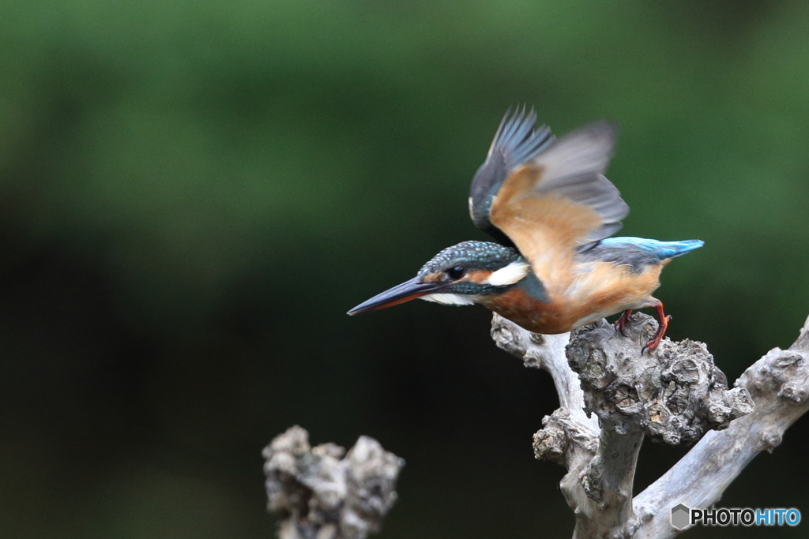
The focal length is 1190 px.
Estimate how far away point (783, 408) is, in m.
0.56
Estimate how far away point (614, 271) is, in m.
0.54
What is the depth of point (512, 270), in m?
0.52
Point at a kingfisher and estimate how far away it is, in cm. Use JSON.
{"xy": [547, 237], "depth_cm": 53.0}
